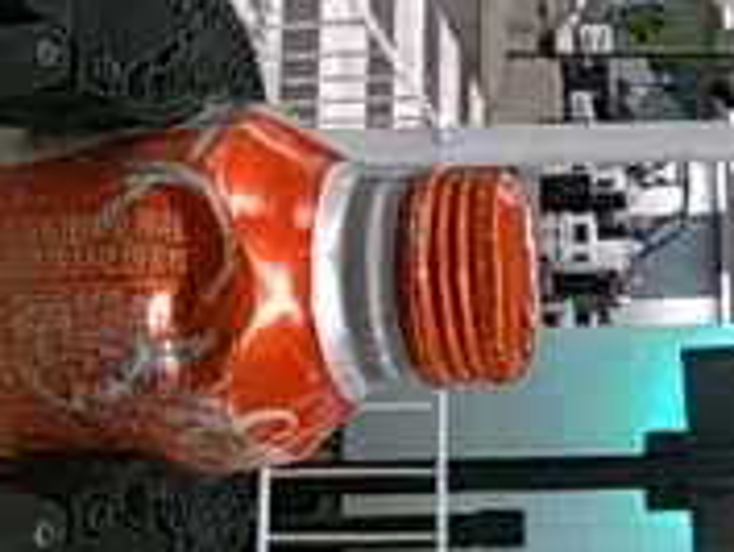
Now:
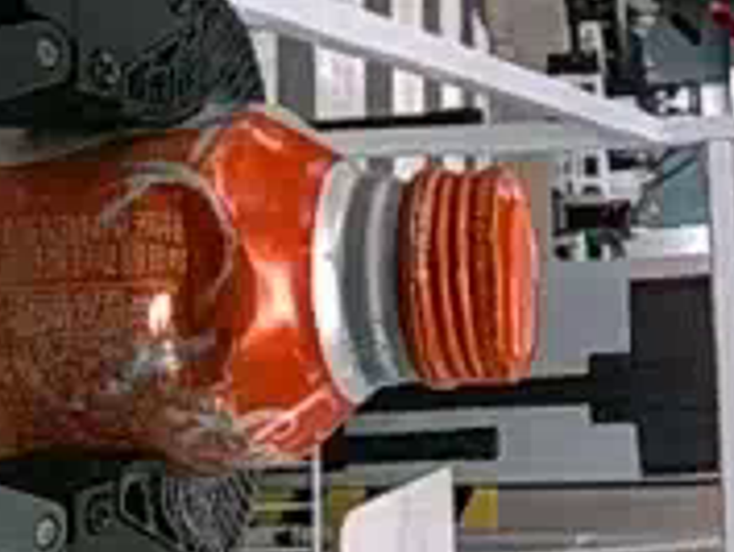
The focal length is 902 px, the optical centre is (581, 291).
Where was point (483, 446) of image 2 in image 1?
[507, 531]
